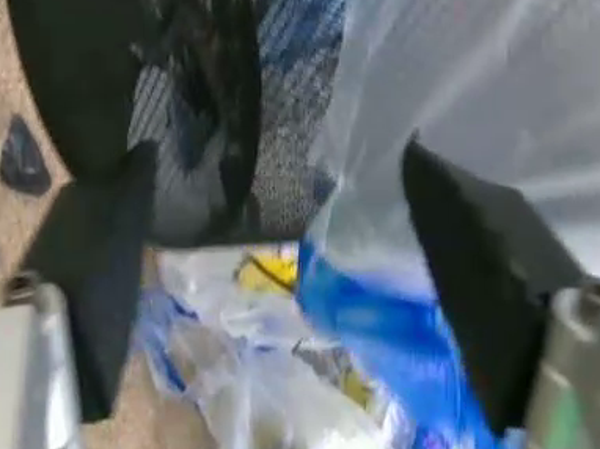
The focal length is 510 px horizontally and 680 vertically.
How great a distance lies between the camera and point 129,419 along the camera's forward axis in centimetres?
49.0

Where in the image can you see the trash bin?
(150, 33)

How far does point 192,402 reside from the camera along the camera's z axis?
558 mm

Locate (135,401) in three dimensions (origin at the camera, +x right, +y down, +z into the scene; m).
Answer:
(-0.165, 0.133, 0.502)

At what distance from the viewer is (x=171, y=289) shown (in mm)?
527

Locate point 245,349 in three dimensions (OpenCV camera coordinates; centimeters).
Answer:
(-5.9, 9.8, 54.3)

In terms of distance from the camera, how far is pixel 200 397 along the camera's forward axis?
55.4 centimetres

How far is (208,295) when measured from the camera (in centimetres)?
51.9

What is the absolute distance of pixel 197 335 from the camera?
0.533 m

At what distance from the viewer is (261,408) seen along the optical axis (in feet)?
1.767

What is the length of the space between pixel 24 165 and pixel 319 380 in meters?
0.345

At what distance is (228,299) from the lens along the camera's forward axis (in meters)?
0.519
